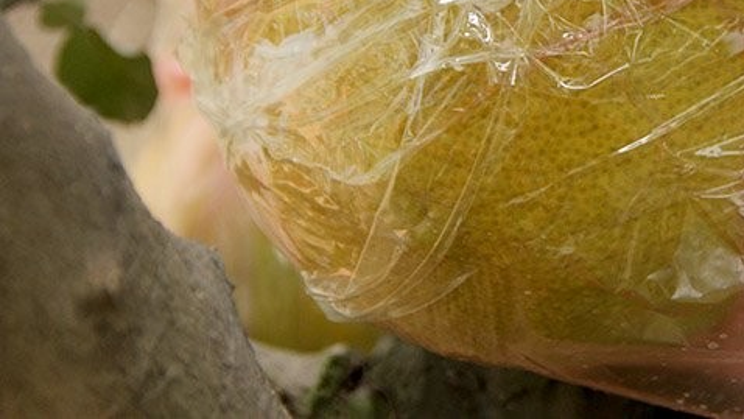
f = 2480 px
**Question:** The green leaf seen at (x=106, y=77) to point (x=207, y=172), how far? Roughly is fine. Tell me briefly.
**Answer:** The distance from the green leaf seen at (x=106, y=77) to point (x=207, y=172) is 9 cm.

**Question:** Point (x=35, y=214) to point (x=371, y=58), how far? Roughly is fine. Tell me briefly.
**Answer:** The distance from point (x=35, y=214) to point (x=371, y=58) is 9 cm.

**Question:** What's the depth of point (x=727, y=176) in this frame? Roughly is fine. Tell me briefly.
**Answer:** The distance between the lens and point (x=727, y=176) is 45 cm.

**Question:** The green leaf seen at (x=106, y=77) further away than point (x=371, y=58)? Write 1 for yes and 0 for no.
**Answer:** 1

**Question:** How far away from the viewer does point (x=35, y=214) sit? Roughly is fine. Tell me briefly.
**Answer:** From the lens, point (x=35, y=214) is about 38 cm away.

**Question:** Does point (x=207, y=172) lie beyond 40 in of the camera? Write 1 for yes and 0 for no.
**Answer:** 0

